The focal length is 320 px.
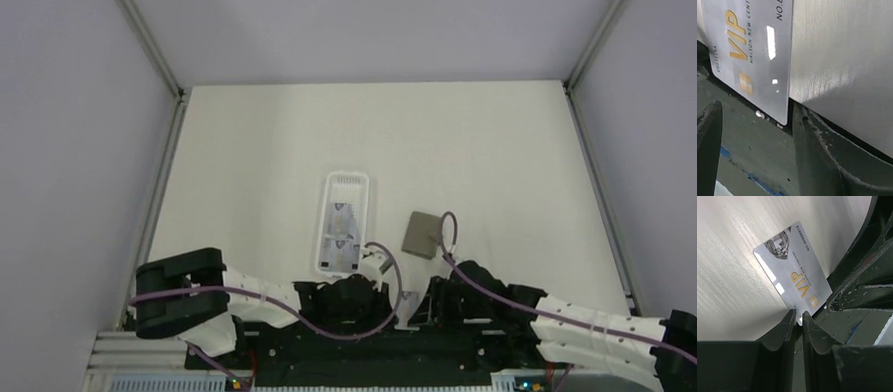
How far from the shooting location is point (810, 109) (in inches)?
5.13

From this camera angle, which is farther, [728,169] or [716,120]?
[728,169]

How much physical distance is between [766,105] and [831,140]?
60 millimetres

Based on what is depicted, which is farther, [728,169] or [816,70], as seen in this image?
[728,169]

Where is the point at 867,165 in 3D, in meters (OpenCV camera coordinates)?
(0.017, 0.016, 0.081)

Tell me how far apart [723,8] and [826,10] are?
54 millimetres

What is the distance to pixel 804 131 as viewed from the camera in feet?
0.363

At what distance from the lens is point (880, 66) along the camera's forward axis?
0.095 metres

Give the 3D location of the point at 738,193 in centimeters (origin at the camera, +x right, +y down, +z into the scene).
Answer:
(-4.4, 7.3, 25.0)

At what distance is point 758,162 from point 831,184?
12.8 cm

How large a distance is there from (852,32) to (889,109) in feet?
0.088

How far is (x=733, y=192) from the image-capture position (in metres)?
0.257

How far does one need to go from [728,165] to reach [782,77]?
0.123 metres

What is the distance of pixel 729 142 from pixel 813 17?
132 mm

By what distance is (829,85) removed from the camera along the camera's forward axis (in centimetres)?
11.5

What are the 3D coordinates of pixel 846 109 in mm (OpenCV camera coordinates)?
(18, 4, 116)

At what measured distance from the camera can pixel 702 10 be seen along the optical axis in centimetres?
14.3

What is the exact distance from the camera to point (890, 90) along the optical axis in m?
0.098

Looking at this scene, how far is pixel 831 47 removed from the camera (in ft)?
0.337

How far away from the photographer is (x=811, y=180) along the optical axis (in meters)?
0.098

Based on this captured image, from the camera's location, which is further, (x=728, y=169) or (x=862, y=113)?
(x=728, y=169)
